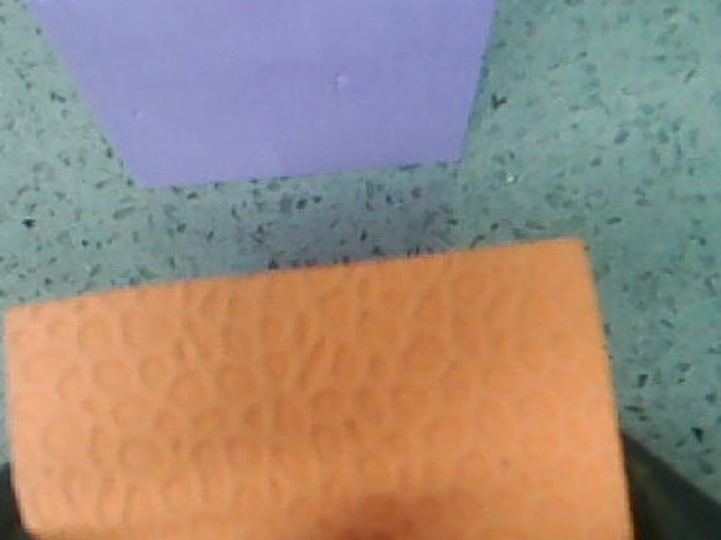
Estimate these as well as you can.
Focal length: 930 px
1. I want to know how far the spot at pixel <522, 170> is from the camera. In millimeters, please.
Estimated at 169mm.
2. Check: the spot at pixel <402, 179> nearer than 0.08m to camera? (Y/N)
N
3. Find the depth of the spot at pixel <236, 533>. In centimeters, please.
That's 8.7cm.
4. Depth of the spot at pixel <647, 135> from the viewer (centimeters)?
Its depth is about 17.1cm.
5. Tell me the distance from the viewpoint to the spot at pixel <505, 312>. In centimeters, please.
About 9.3cm.
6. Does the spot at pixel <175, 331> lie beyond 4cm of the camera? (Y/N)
Y
